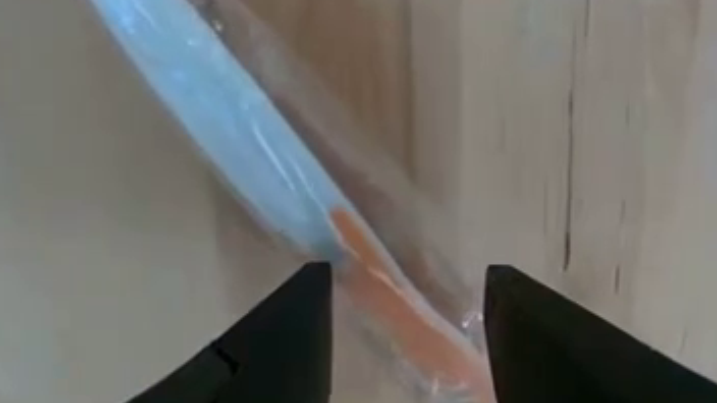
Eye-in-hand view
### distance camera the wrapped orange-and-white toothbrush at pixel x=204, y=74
roughly 10.0 centimeters

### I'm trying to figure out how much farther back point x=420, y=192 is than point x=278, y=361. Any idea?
roughly 5.0 centimeters

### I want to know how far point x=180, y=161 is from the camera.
roughly 10.9 centimeters

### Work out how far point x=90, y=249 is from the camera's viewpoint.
roughly 11.2 centimeters

